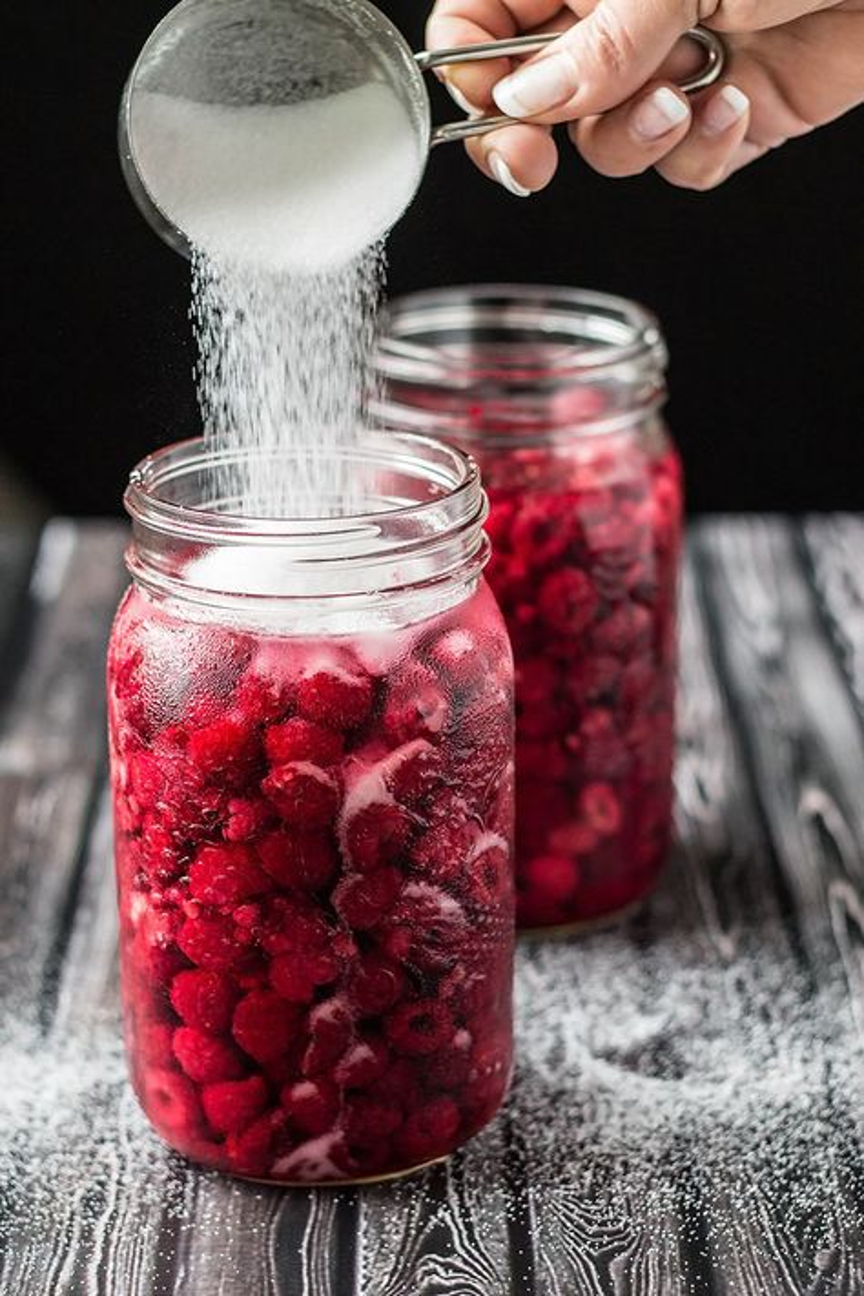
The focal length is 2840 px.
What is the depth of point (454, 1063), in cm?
68.4
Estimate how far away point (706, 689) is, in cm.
96.2
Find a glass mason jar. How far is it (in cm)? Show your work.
Pixel: (316, 817)
Opposite edges: (288, 467), (321, 1178)
Size in pixels = sqrt((321 - 288)**2 + (1178 - 467)**2) = 712 px
True size ~ 16.7 cm
Distance from the camera = focal length * true size / size in pixels = 2840 * 16.7 / 712 = 66.6 cm
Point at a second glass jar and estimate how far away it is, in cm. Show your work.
Pixel: (567, 564)
Opposite edges: (524, 290), (622, 908)
Size in pixels = sqrt((622 - 524)**2 + (908 - 290)**2) = 626 px
True size ~ 17.5 cm
Distance from the camera = focal length * true size / size in pixels = 2840 * 17.5 / 626 = 79.4 cm
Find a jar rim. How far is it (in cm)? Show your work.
Pixel: (310, 540)
Opposite edges: (135, 533), (485, 518)
Size in pixels = sqrt((485 - 135)**2 + (533 - 518)**2) = 350 px
True size ~ 8.3 cm
Distance from the camera = focal length * true size / size in pixels = 2840 * 8.3 / 350 = 67.3 cm
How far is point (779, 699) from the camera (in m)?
0.95
